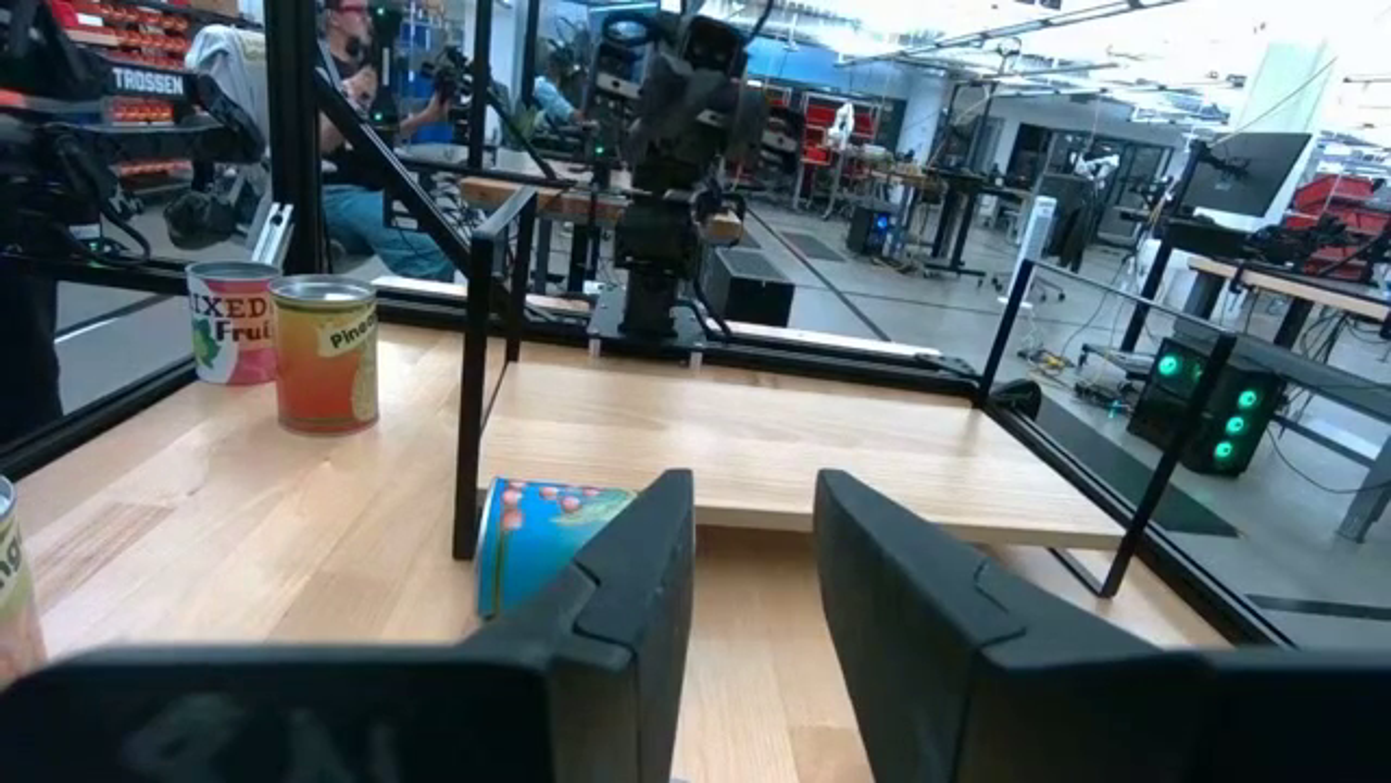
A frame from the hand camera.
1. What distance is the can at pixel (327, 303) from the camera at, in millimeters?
459
